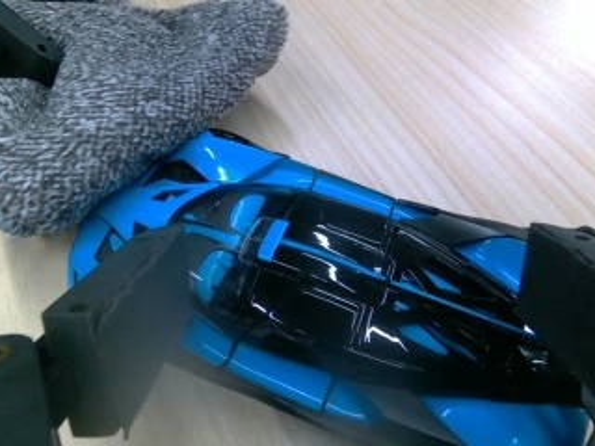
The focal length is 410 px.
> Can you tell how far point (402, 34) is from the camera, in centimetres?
about 19 centimetres
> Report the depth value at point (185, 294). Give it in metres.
about 0.09 metres
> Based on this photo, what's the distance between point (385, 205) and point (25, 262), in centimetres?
about 12 centimetres
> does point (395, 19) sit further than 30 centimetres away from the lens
no
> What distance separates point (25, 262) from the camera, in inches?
about 5 inches
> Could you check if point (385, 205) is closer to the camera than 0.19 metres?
yes
